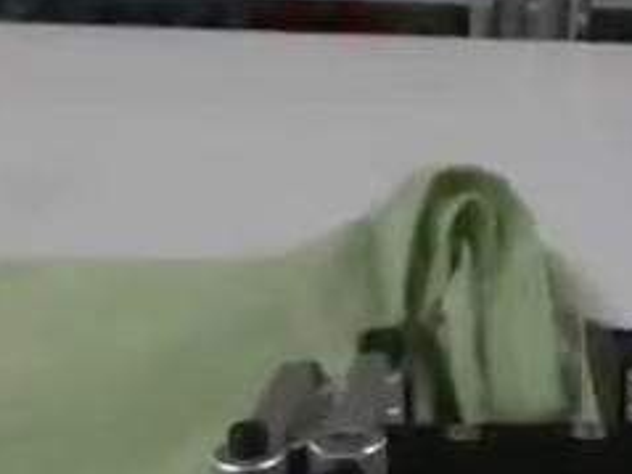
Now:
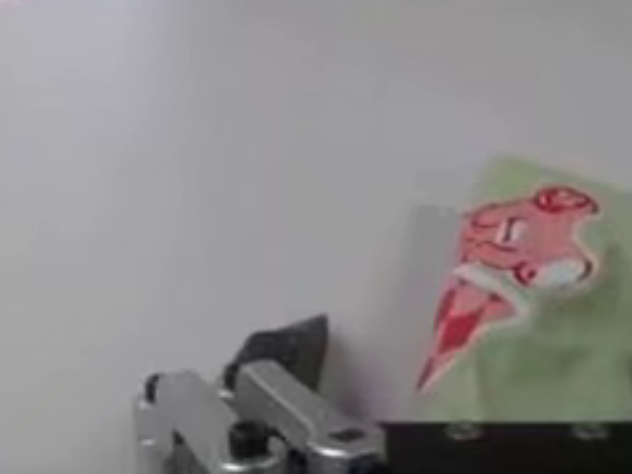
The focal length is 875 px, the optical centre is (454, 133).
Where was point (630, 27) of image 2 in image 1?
[119, 72]
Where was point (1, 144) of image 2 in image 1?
out of view
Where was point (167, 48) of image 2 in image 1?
out of view
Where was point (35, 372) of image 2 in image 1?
out of view
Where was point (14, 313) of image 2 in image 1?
out of view
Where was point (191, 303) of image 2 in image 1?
out of view
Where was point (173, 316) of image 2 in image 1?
out of view
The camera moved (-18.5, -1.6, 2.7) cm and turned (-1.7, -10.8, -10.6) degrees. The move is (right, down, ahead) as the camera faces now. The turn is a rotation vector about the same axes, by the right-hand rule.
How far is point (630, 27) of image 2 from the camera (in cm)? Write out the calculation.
Match in image 1: (119, 72)
Lens distortion: small
Corrected for the turn = (119, 72) rotated by (1.7, 10.8, 10.6) degrees = (314, 7)
Shift in x = 314 − 630 = -316 px
Pixels from centre = 314 − 454 = -140 px
Depth = (focal length × move right − pixels from centre × move ahead) / shift = (875 × (-18.5) − (-140) × 2.7) / (-316) = (-16187.5 − (-378)) / (-316) = -15809.5 / (-316) = 50.0 cm
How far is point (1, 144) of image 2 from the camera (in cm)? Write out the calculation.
Match in image 1: out of view, so can't triangulate
Depth by eye ≈ 29.1 cm
